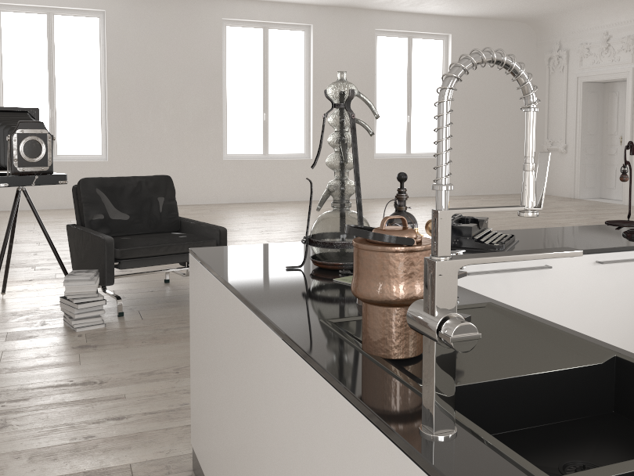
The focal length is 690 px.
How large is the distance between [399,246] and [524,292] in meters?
1.42

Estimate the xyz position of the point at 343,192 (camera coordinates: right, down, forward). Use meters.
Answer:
(0.09, -0.15, 2.26)

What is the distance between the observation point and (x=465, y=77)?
14553mm

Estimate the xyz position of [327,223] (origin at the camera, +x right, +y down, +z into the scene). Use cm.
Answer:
(3, -5, 225)

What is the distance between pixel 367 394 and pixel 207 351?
4.33 ft

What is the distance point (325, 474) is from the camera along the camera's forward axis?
137 centimetres

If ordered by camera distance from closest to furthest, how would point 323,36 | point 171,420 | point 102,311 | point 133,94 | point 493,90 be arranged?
point 171,420
point 102,311
point 133,94
point 323,36
point 493,90

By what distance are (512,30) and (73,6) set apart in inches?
355

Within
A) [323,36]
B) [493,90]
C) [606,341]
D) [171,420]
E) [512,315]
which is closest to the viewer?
[512,315]

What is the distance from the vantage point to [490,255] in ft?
3.45

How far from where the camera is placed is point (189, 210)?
39.3ft

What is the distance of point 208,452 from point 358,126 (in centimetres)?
1182

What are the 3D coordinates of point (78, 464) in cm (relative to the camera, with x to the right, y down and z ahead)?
(-96, 91, 290)

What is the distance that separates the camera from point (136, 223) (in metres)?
5.78

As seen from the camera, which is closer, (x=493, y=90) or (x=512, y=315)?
(x=512, y=315)

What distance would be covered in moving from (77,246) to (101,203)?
404mm

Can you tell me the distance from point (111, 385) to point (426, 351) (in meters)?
3.05

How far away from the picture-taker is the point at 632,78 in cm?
1253

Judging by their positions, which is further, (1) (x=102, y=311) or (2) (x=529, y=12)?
(2) (x=529, y=12)

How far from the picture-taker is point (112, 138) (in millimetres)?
12289

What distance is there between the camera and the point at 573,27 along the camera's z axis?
1389 cm

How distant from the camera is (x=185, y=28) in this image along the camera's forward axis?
12432 millimetres

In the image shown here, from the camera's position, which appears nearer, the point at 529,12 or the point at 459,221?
the point at 459,221
